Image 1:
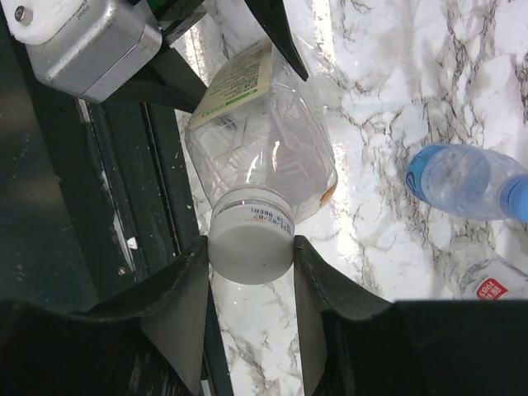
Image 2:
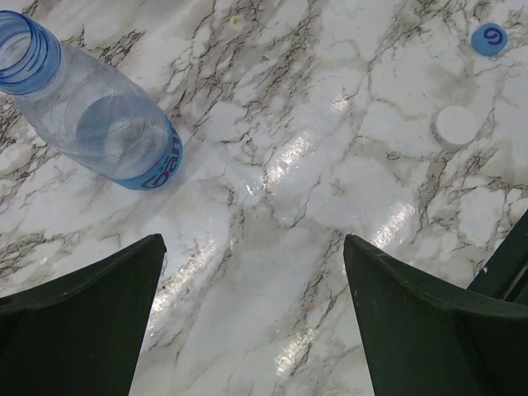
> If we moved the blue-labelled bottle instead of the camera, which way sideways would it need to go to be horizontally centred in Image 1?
Left.
